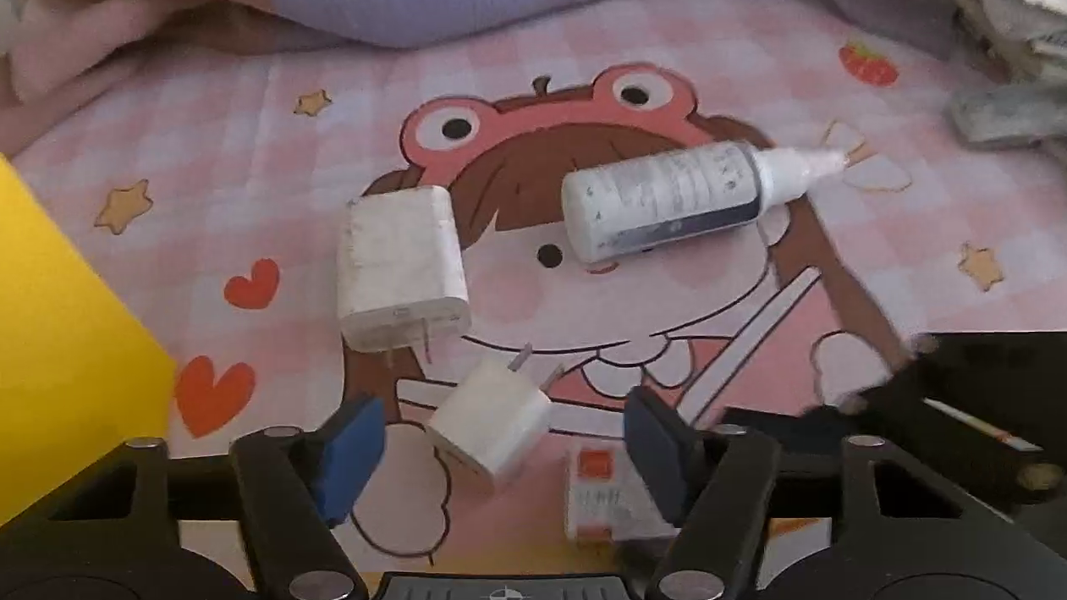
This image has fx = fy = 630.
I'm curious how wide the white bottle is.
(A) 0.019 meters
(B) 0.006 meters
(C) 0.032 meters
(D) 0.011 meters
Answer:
(C)
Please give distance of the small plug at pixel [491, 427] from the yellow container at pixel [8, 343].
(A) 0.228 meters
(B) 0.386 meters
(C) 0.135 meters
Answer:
(C)
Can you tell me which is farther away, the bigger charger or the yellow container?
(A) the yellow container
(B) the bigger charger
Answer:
(B)
